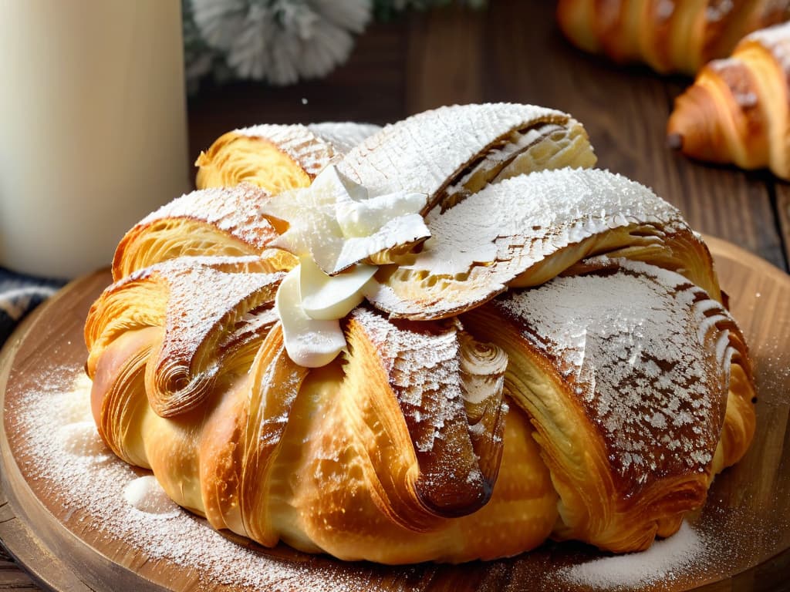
The large flaky pastry at pixel (436, 351) length (inches)? Roughly is fine.
9 in
Measure longest side of the white chocolate shaving at pixel (344, 223). Answer in inches. Roughly is fine.
2 in
what is distance of the large flaky pastry at pixel (436, 351) to the camera
Answer in inches. Roughly is fine.
20 in
